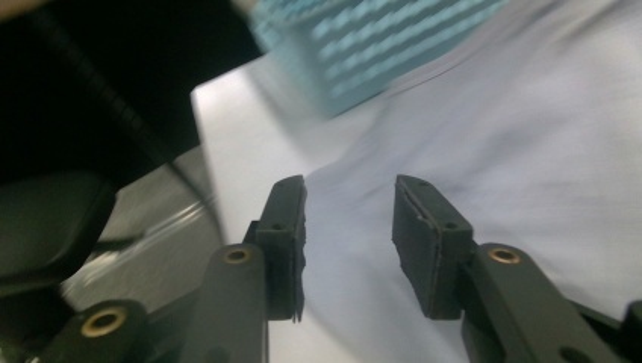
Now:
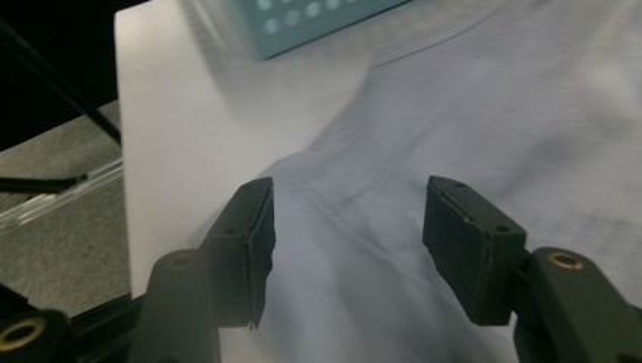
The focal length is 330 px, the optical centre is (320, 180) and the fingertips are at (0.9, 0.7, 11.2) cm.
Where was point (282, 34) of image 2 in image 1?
[346, 94]
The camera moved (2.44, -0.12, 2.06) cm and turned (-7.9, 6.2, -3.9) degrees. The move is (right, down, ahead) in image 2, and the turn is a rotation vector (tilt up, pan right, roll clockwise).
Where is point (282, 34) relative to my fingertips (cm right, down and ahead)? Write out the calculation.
Match in image 1: (346, 94)
Lens distortion: small
Corrected for the turn = (346, 94) rotated by (7.9, -6.2, 3.9) degrees = (318, 45)
Parallax in x = 318 - 282 = 36 px
Pixels from centre = 318 - 320 = -2 px
Depth = (focal length × move right - pixels from centre × move ahead) / parallax = (330 × 2.44 - (-2) × 2.06) / 36 = (805.2 - (-4.12)) / 36 = 809.32 / 36 = 22.5 cm
Right of the camera = (x - centre x) × depth / focal length = (282 - 320) × 22.5 / 330 = -2.6 cm
Down from the camera = (y - centre y) × depth / focal length = (34 - 180) × 22.5 / 330 = -10.0 cm
Offset = (right, down, depth) - fingertips = (-2.6, -10.0, 22.5) - (0.9, 0.7, 11.2) = (-3.5, -10.7, 11.3) cm
Between the fingers? no
